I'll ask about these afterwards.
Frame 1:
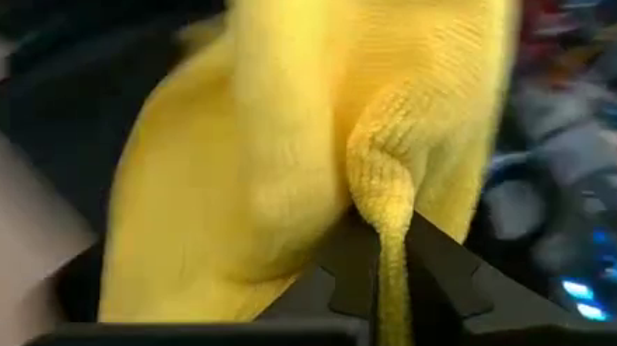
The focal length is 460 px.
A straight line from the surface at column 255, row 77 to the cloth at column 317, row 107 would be 0.013 meters long.
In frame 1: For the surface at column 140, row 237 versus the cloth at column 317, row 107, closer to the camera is the cloth at column 317, row 107.
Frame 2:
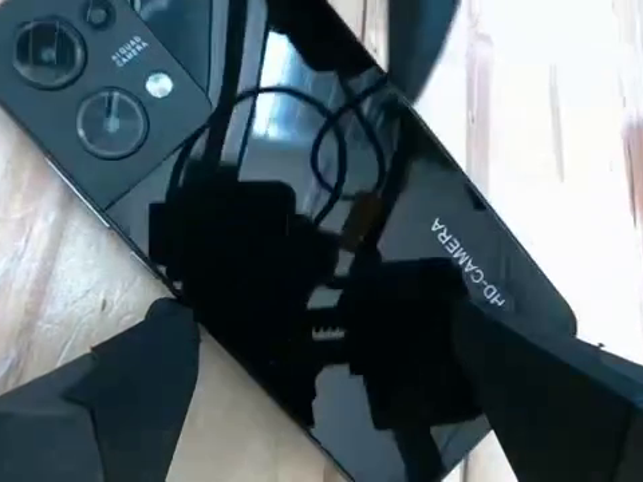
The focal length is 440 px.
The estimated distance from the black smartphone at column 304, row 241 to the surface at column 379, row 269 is 0.021 meters.
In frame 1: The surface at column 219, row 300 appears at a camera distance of 0.100 meters.
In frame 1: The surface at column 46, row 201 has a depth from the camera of 0.263 meters.
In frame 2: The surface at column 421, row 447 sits 0.114 meters from the camera.
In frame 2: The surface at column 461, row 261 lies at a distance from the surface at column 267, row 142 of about 0.062 meters.
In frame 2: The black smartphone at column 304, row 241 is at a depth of 0.110 meters.
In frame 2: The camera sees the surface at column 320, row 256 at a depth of 0.111 meters.
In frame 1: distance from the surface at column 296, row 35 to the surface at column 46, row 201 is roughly 0.229 meters
